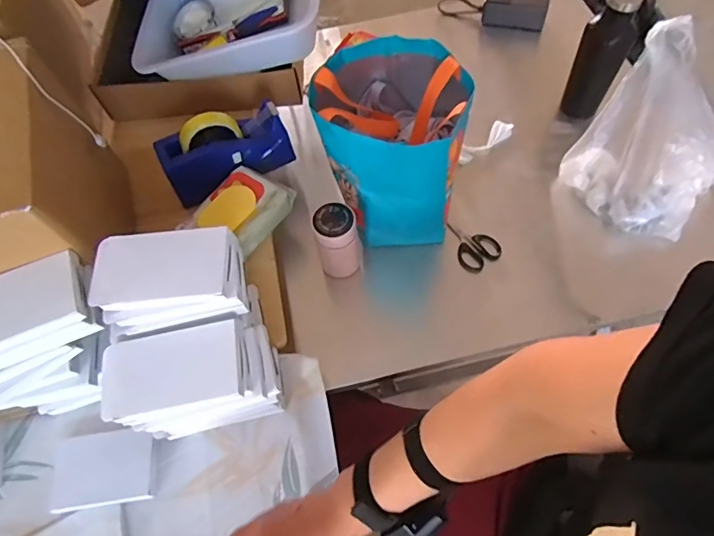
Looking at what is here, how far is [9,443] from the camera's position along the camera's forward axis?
0.640 metres

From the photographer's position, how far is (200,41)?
2.877 ft

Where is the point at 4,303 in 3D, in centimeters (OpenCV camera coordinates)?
(-38.7, 3.9, 52.9)

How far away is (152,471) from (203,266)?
27.4 centimetres

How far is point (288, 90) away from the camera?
846mm

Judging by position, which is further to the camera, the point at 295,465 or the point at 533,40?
the point at 533,40

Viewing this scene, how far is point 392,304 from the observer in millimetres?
860

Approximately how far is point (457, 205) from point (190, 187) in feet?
1.433

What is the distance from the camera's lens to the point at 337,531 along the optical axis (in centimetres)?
46.5

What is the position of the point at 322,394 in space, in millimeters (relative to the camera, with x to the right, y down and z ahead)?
(-47, 171, 653)

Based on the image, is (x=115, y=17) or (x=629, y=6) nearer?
(x=629, y=6)

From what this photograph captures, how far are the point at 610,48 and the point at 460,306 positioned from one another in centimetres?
48.1

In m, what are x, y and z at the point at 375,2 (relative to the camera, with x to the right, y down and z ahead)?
(0.075, -1.075, 1.952)

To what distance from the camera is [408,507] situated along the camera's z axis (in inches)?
17.14

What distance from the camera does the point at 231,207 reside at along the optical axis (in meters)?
0.713

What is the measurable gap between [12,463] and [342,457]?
429 mm

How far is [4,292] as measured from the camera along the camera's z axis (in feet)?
1.740

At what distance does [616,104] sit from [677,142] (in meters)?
0.111

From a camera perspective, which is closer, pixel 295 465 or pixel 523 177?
pixel 295 465

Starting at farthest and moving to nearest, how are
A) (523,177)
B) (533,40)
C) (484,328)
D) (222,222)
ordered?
(533,40) > (523,177) > (484,328) > (222,222)

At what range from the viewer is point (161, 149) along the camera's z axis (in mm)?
733

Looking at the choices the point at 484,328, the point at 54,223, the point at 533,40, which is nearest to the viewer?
the point at 54,223

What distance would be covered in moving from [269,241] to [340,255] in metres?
0.115
